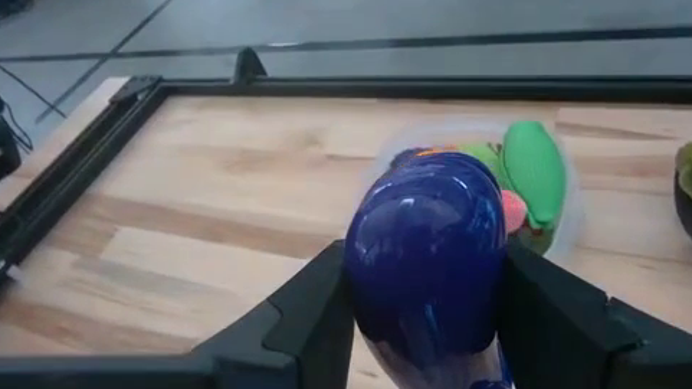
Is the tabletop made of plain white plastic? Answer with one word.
No
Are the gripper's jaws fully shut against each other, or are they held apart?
The jaws are held apart, partly open around an object.
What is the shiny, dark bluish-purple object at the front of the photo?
It looks like a toy eggplant.
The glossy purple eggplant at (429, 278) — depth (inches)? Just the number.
3.4
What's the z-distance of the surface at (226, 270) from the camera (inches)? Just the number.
18.1
